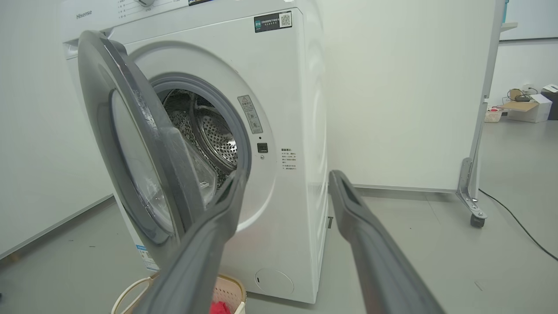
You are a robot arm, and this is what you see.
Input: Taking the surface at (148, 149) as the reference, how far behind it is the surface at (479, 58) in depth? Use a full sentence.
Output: Taking the surface at (148, 149) as the reference, the surface at (479, 58) is farther away by 20.1in.
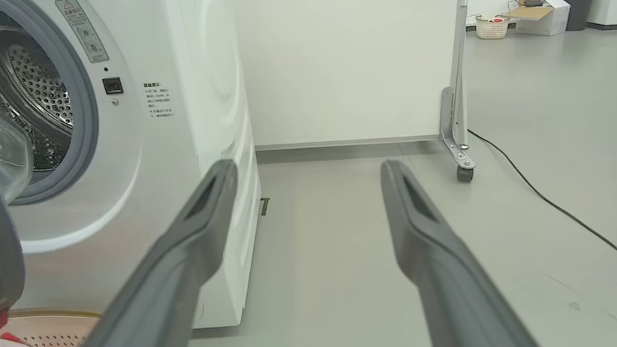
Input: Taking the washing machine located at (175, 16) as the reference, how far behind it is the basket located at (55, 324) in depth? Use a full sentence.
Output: Taking the washing machine located at (175, 16) as the reference, the basket located at (55, 324) is farther away by 5.9in.
